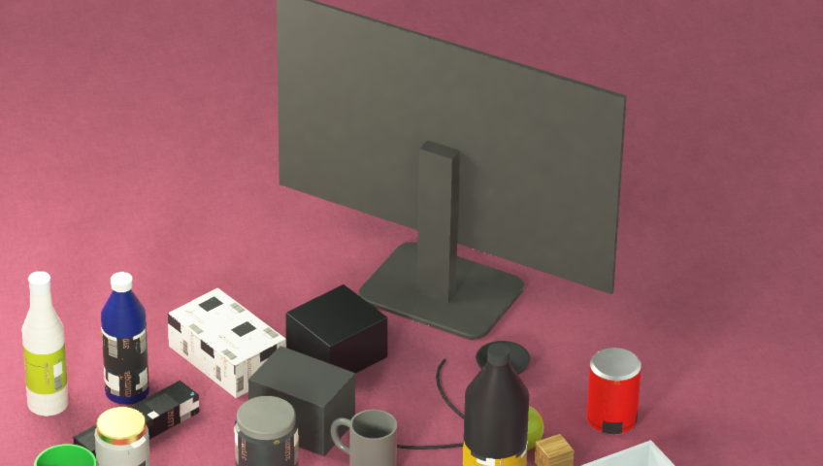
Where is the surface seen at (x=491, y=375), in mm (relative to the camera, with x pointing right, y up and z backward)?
(108, -192, -4298)

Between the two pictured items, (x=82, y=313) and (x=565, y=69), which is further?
(x=565, y=69)

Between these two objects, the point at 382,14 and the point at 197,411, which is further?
the point at 382,14

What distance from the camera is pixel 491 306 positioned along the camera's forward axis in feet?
15.940

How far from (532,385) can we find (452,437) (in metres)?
0.169

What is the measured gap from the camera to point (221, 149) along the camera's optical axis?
17.053 ft

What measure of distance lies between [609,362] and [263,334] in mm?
520

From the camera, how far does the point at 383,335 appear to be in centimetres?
473.9

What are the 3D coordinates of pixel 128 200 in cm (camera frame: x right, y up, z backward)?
(-45.2, 5.2, -508.2)

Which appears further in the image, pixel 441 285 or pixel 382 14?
pixel 382 14

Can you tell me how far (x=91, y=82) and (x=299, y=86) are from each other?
0.656 m

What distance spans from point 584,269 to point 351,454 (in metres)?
0.475

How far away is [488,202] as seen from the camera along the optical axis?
474.9 centimetres

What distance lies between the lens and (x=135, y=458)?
173.62 inches

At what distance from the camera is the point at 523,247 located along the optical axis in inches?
187.50

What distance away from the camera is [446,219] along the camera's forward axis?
4.772m

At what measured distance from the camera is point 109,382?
4.662 m
